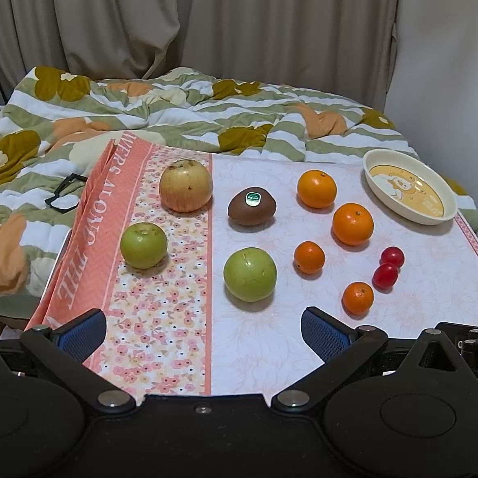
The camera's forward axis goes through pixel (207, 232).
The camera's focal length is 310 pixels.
What are the camera-frame x, y, z coordinates of the kiwi, in inches? The axes are x forward, y left, z up. (14.8, -2.4, 1.7)
